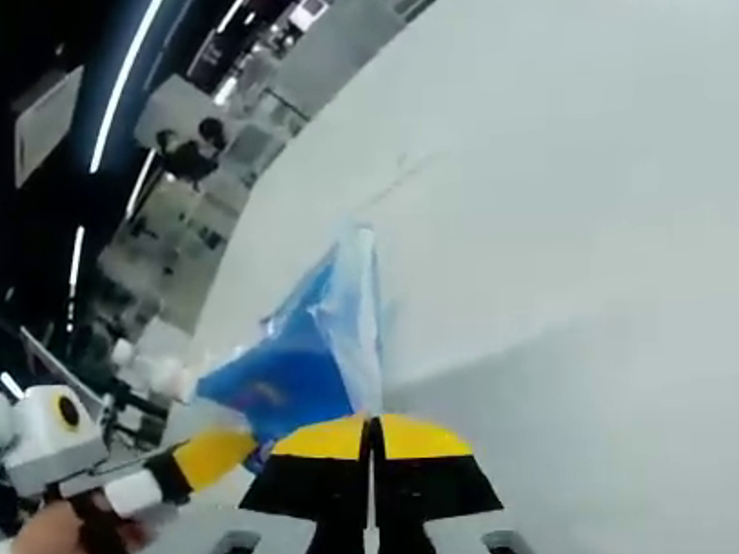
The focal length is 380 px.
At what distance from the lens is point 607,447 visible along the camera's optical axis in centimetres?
14.0

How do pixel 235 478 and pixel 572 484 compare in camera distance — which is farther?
pixel 235 478

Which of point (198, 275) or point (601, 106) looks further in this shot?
point (198, 275)

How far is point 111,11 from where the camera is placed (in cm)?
243.0

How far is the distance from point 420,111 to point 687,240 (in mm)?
395

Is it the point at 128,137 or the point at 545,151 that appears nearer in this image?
the point at 545,151

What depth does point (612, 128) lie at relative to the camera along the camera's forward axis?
0.698 ft

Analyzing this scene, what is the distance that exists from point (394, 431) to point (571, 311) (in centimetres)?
14.4

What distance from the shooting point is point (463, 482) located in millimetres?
71

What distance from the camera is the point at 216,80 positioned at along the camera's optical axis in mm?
3248

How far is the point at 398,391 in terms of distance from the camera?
10.63 inches

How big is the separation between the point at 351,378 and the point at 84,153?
512.9cm

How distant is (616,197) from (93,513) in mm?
374

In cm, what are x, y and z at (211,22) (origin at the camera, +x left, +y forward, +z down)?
(208.8, 391.2, -329.6)

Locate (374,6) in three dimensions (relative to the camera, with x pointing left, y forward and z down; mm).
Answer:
(-19, 924, -791)

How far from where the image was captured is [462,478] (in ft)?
0.237

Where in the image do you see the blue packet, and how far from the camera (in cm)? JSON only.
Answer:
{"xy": [305, 346], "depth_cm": 14.8}

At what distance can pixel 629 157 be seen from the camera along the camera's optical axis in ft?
0.639
